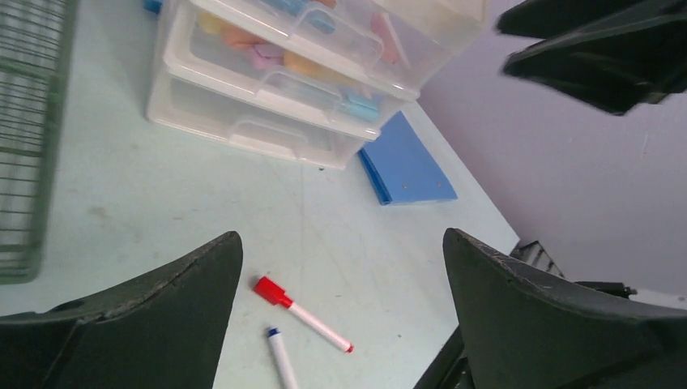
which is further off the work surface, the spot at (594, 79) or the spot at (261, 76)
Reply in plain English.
The one that's higher is the spot at (594, 79).
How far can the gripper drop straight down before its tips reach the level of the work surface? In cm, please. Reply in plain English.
To bring its tips level with the work surface, the hand must descend 17.1 centimetres.
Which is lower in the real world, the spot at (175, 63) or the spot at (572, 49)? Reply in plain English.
The one that's lower is the spot at (175, 63).
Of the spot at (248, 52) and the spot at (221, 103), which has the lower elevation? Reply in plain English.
The one that's lower is the spot at (221, 103).
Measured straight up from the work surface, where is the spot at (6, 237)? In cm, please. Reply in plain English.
The spot at (6, 237) is 0.0 centimetres above the work surface.
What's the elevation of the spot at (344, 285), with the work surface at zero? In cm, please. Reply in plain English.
Relative to the work surface, the height of the spot at (344, 285) is 0.0 centimetres.
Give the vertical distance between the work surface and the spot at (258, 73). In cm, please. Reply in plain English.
Relative to the work surface, the height of the spot at (258, 73) is 8.4 centimetres.
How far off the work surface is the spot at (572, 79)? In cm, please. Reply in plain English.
Measured up from the work surface, the spot at (572, 79) is at 25.8 centimetres.
